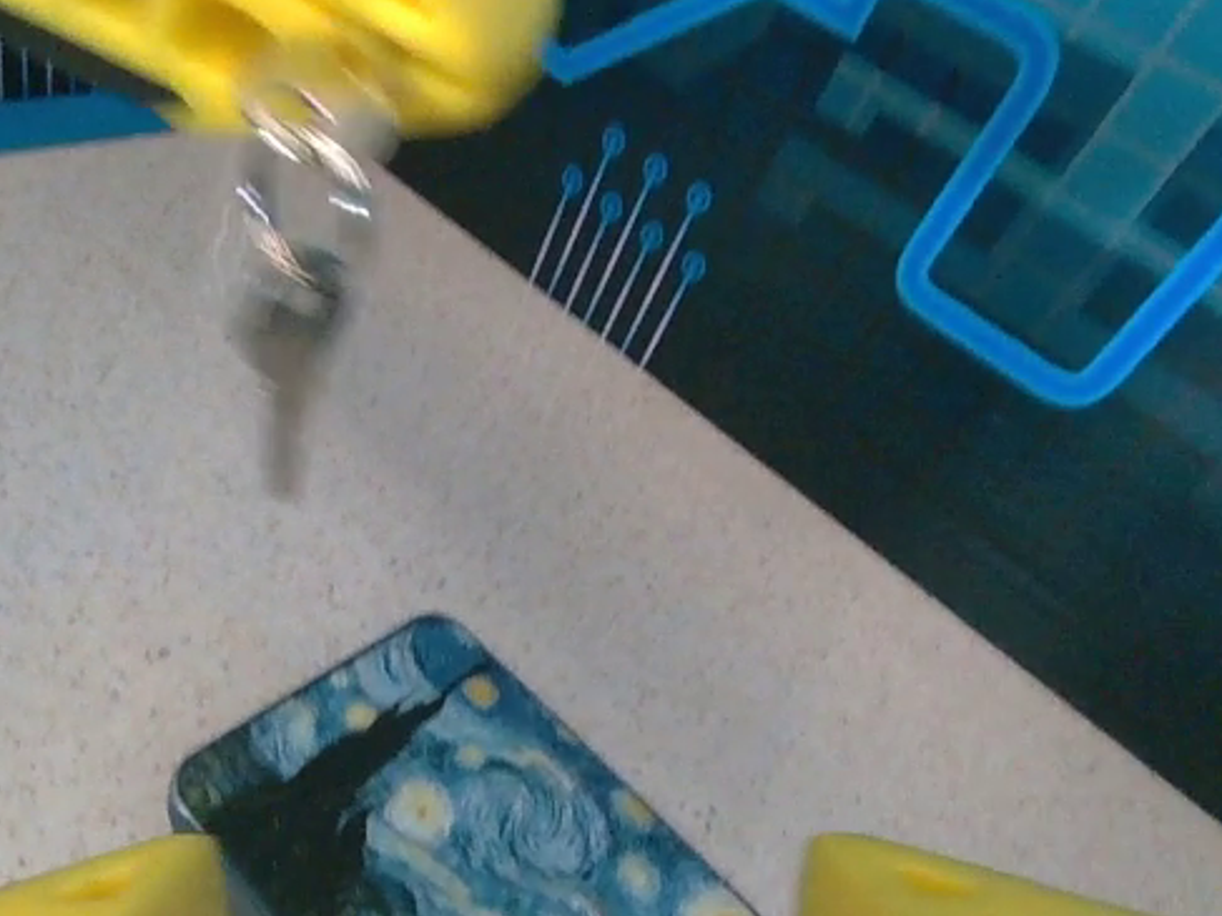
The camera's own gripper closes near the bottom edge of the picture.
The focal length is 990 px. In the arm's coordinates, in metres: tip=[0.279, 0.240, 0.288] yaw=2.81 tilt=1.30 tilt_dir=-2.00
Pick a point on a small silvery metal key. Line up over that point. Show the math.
Small silvery metal key: at (309, 96)
Where the gripper would land: below the picture
Offset right in the picture ≈ -0.034 m
Offset up in the picture ≈ 0.051 m
Picture right, in the arm's axes = (cos(yaw), sin(yaw)) = (cos(2.81), sin(2.81)) = (-0.946, 0.326)
Picture up, in the arm's axes = (-sin(yaw), cos(yaw)) = (-0.326, -0.946)
Move = offset right × picture right + offset up × picture up = -0.034 × (-0.946, 0.326) + 0.051 × (-0.326, -0.946) = (0.016, -0.059) m
Target = tip + move = (0.279, 0.240) + (0.016, -0.059) = (0.295, 0.181) m
Length of the move = √(0.016² + (-0.059)²) = 0.061 m
Lined up already (within 0.02 m)? 0.061 ≥ 0.02, so no
